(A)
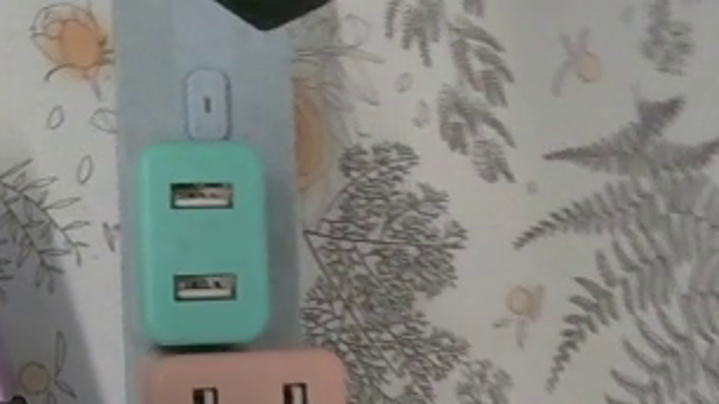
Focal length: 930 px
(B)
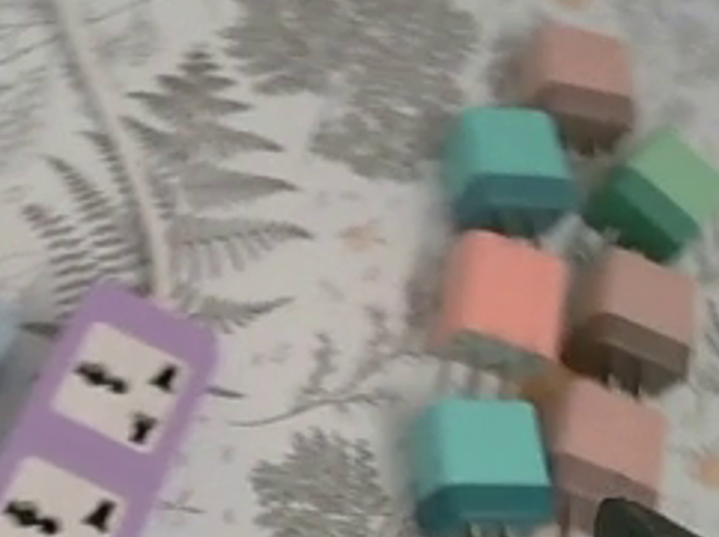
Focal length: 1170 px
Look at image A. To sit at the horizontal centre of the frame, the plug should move right.
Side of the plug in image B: right.
